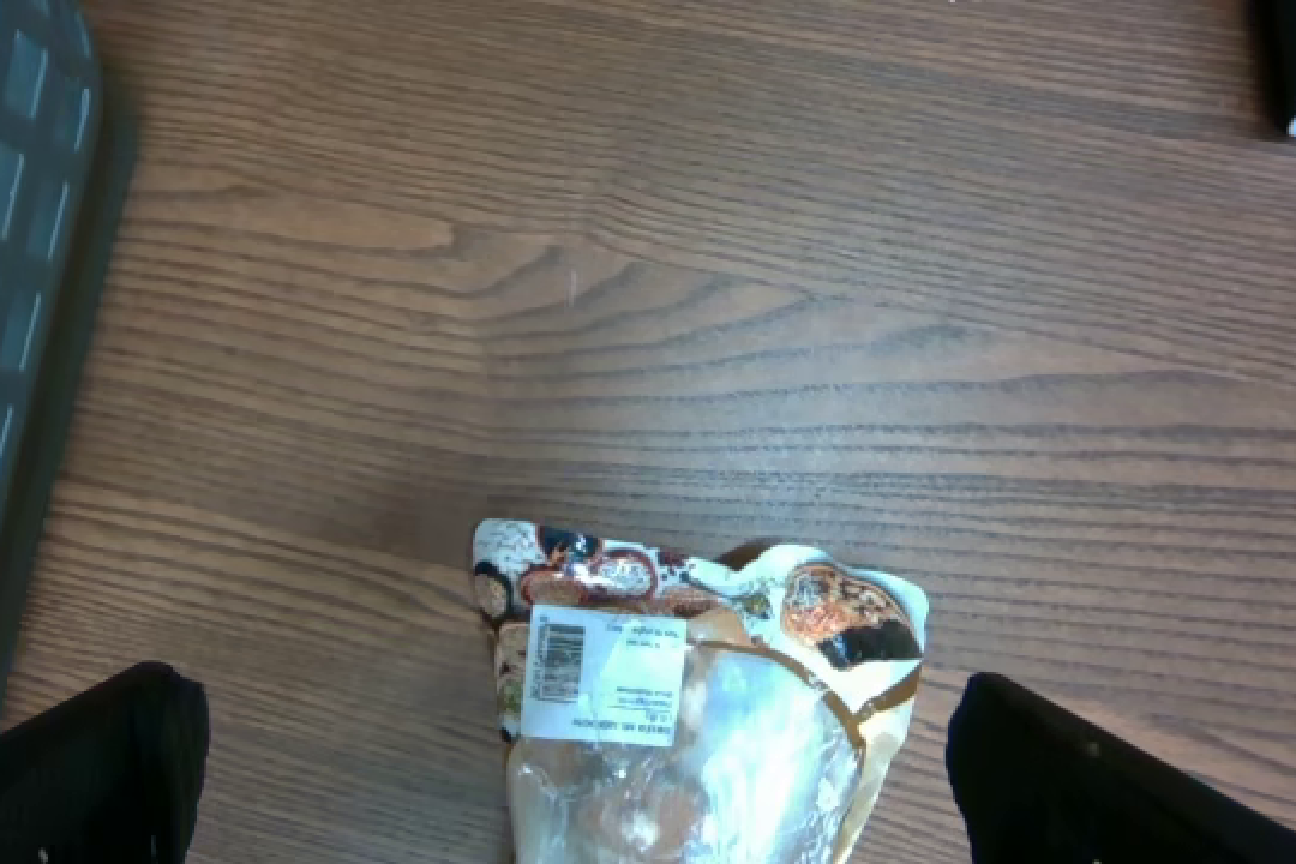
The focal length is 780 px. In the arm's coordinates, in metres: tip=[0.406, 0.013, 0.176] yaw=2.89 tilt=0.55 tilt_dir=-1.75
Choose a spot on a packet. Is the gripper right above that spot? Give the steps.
Packet: at (704, 682)
Where the gripper would land: (585, 586)
Offset right in the image ≈ 0.038 m
Offset up in the image ≈ -0.030 m
Image right, in the arm's axes = (cos(yaw), sin(yaw)) = (cos(2.89), sin(2.89)) = (-0.969, 0.249)
Image up, in the arm's axes = (-sin(yaw), cos(yaw)) = (-0.249, -0.969)
Move = offset right × image right + offset up × image up = 0.038 × (-0.969, 0.249) + (-0.030) × (-0.249, -0.969) = (-0.029, 0.039) m
Goal = tip + move = (0.406, 0.013) + (-0.029, 0.039) = (0.377, 0.052) m
Distance to move = √((-0.029)² + 0.039²) = 0.049 m
Lined up (within 0.02 m)? 0.049 ≥ 0.02, so no
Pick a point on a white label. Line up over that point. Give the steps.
White label: at (603, 656)
Where the gripper would land: (585, 586)
Offset right in the image ≈ 0.005 m
Offset up in the image ≈ -0.021 m
Image right, in the arm's axes = (cos(yaw), sin(yaw)) = (cos(2.89), sin(2.89)) = (-0.969, 0.249)
Image up, in the arm's axes = (-sin(yaw), cos(yaw)) = (-0.249, -0.969)
Move = offset right × image right + offset up × image up = 0.005 × (-0.969, 0.249) + (-0.021) × (-0.249, -0.969) = (0.000, 0.022) m
Goal = tip + move = (0.406, 0.013) + (0.000, 0.022) = (0.406, 0.035) m
Distance to move = √(0.000² + 0.022²) = 0.022 m
Lined up before the move (within 0.02 m)? 0.022 ≥ 0.02, so no
